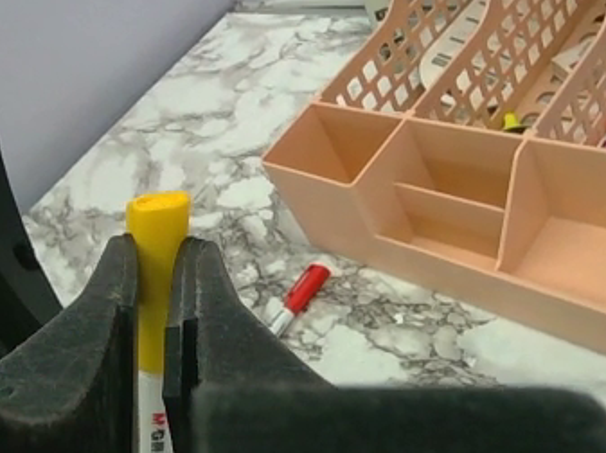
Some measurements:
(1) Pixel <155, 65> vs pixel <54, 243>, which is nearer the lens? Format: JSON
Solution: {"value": "pixel <54, 243>"}
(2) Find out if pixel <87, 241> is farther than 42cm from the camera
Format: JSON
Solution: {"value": true}
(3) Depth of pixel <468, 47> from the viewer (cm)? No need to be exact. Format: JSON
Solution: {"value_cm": 48}
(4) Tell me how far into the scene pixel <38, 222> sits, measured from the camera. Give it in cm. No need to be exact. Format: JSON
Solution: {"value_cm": 72}
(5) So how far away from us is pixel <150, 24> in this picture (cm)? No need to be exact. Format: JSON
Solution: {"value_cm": 83}
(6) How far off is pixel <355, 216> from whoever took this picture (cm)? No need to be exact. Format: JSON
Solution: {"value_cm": 46}
